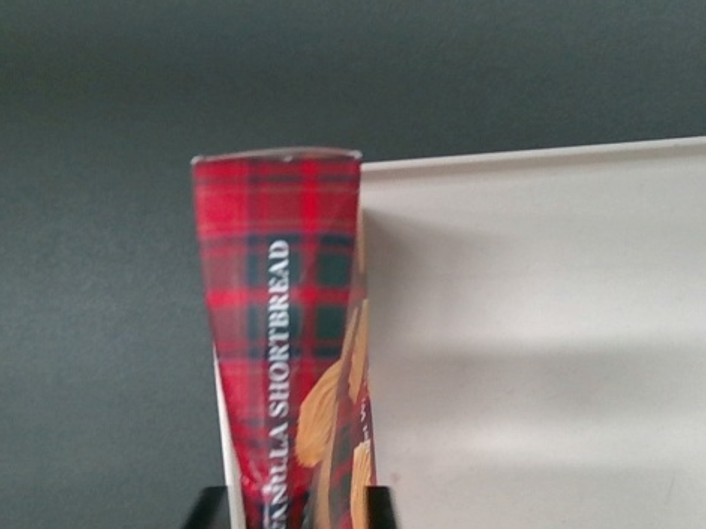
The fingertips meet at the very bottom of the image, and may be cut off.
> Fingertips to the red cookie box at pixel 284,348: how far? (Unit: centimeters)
It measures 5.7 centimeters.
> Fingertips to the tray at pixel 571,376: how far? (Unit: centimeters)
It measures 14.0 centimeters.
